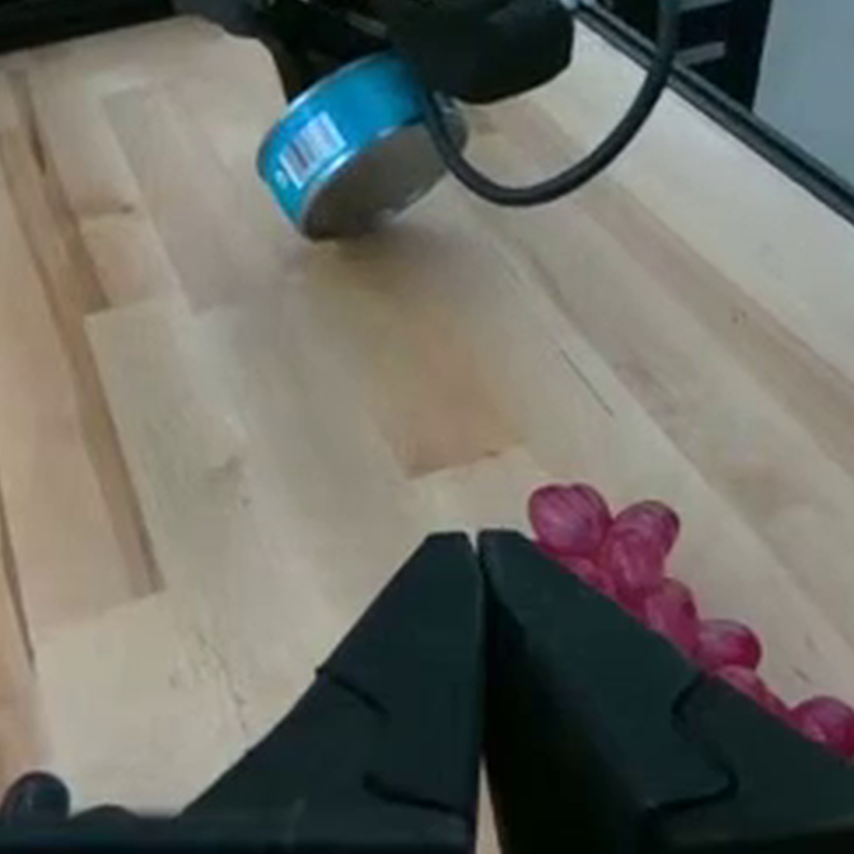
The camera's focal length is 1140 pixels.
I'm about to grab the can. How wide is it in cm? Just the number.
6.8

